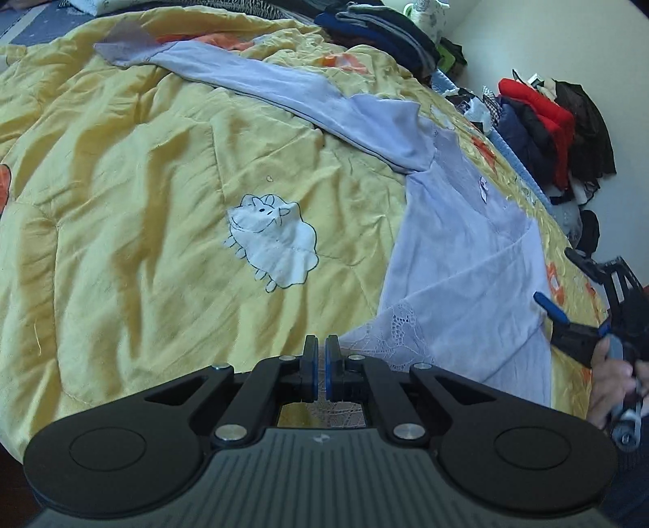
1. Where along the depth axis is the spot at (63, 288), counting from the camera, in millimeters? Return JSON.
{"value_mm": 116}
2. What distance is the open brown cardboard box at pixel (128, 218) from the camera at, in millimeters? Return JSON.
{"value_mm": null}
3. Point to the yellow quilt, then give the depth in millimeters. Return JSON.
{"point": [142, 182], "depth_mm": 158}
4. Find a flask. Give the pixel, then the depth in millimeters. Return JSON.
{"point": null, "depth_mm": null}
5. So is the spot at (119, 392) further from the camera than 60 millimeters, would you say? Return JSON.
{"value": true}
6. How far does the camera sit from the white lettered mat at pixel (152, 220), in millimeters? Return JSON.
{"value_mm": null}
